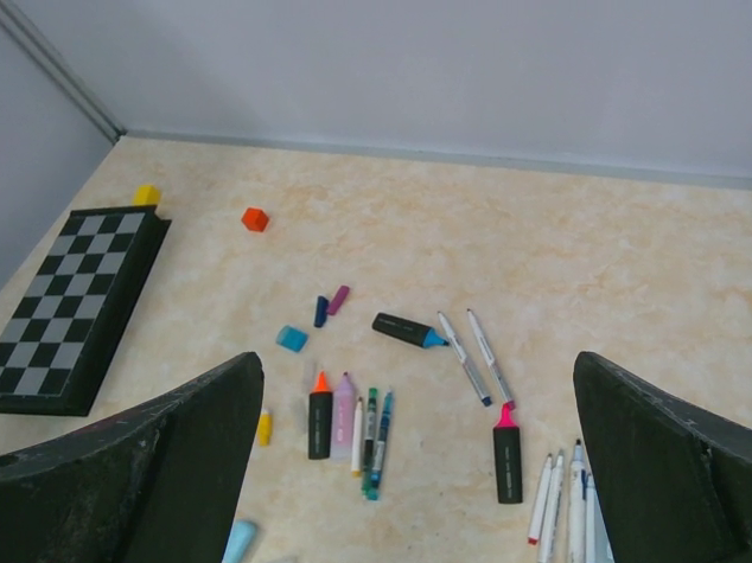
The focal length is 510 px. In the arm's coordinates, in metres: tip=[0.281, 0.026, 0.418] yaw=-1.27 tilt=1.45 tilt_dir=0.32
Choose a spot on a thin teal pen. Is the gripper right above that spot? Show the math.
Thin teal pen: at (389, 397)
Spot straight below the gripper: (503, 543)
Error right in the image: about -0.115 m
Error up in the image: about 0.151 m
Image right, in the arm's axes = (cos(yaw), sin(yaw)) = (cos(-1.27), sin(-1.27)) = (0.296, -0.955)
Image up, in the arm's axes = (-sin(yaw), cos(yaw)) = (0.955, 0.296)
Move = error right * image right + error up * image up = -0.115 * (0.296, -0.955) + 0.151 * (0.955, 0.296) = (0.110, 0.155) m
Target = tip + move = (0.281, 0.026) + (0.110, 0.155) = (0.391, 0.181) m
Distance to move = sqrt(0.110^2 + 0.155^2) = 0.190 m
Lined up (within 0.02 m)? 0.190 >= 0.02, so no
